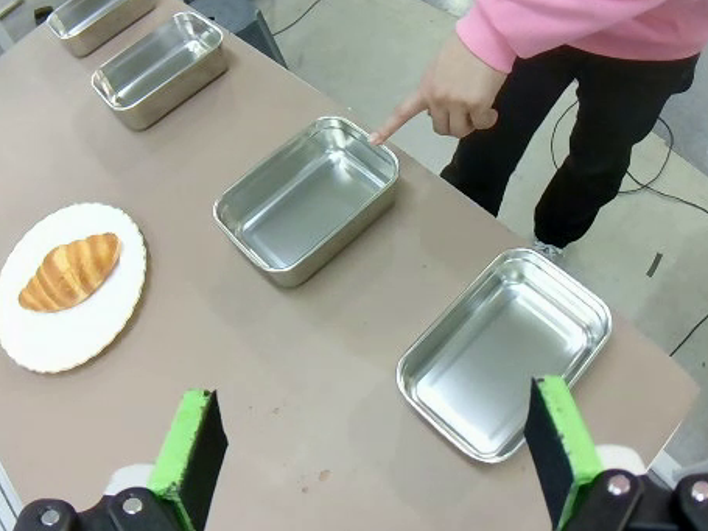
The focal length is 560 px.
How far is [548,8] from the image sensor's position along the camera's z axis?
464mm

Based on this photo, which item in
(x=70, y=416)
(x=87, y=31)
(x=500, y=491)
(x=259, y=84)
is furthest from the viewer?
(x=87, y=31)

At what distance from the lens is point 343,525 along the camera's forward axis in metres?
0.468

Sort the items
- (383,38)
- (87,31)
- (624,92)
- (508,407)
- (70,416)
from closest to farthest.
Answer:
(508,407), (70,416), (87,31), (624,92), (383,38)

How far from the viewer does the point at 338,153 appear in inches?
25.53

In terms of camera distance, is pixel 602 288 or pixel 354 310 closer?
pixel 354 310

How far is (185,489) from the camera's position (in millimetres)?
108

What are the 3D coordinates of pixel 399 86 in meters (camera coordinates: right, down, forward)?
(0.165, -0.646, 1.951)

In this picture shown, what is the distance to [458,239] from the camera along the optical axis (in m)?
0.588

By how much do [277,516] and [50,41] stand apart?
2.940ft

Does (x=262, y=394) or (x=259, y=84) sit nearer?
(x=262, y=394)

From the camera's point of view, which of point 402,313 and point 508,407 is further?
point 402,313

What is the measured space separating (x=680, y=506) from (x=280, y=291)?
1.701ft

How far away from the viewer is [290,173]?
24.95 inches

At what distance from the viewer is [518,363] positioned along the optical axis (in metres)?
0.520

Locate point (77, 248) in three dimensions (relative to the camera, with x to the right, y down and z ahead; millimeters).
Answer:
(-323, -18, 600)

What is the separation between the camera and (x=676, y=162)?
5.395ft

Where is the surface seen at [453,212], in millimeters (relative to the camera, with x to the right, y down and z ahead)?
(109, -57, 604)

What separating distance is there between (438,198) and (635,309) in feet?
3.632

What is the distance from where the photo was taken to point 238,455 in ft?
1.667

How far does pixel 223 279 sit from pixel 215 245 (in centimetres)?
4.6

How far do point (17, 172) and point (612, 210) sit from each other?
5.134 ft

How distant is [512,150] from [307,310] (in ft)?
2.461
